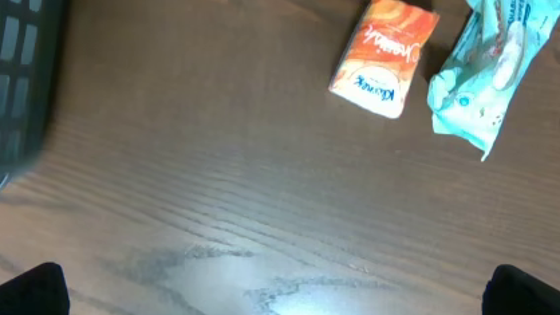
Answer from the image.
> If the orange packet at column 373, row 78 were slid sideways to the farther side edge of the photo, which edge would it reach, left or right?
left
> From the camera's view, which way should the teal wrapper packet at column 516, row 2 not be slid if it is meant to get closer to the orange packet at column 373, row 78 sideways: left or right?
right
